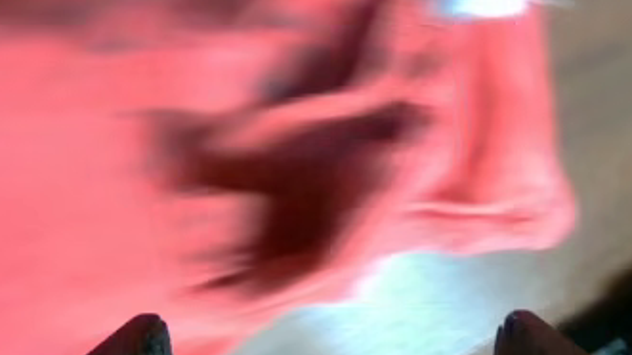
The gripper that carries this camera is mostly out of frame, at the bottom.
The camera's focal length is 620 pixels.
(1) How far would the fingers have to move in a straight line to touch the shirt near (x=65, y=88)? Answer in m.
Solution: 0.127
